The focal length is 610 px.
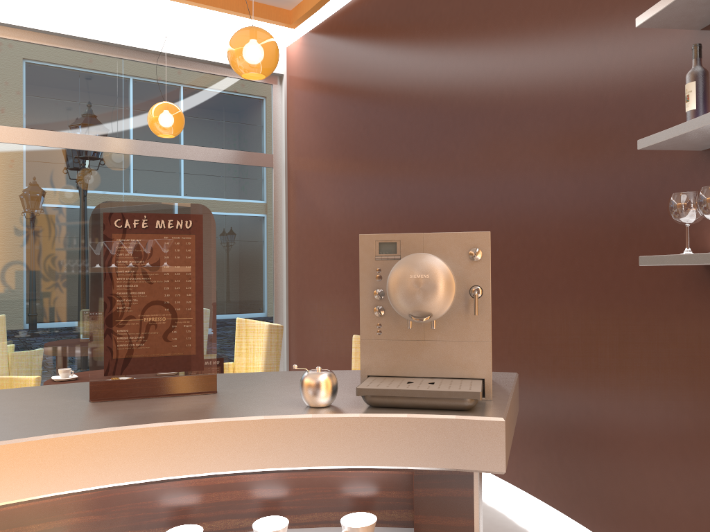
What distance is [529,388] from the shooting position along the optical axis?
3464 mm

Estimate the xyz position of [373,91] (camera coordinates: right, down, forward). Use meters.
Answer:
(0.16, -1.47, 5.19)

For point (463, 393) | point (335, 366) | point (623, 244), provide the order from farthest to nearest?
1. point (335, 366)
2. point (623, 244)
3. point (463, 393)

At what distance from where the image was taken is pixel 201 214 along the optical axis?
1348mm

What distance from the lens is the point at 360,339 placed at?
129 cm

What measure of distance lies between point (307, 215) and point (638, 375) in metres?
4.10

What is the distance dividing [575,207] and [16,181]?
4.63m

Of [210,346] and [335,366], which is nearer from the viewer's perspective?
[210,346]

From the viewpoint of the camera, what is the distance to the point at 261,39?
11.3ft

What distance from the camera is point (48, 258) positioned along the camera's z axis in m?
5.43

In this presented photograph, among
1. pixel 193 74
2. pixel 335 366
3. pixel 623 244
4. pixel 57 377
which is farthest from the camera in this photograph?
pixel 193 74

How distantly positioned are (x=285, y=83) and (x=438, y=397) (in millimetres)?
5984

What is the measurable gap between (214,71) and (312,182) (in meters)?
1.54

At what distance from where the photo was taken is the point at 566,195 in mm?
3141

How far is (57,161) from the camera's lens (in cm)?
548

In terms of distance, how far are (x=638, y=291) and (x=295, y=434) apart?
6.62 ft

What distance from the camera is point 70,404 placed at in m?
1.24

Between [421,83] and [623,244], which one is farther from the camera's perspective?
[421,83]

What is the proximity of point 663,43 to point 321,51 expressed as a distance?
4.03 m

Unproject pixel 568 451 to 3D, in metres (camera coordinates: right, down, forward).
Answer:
(1.09, 0.95, 3.14)

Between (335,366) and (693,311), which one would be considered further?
(335,366)

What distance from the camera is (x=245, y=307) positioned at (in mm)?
6426

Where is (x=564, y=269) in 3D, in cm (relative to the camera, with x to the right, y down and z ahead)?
(108, 2, 316)
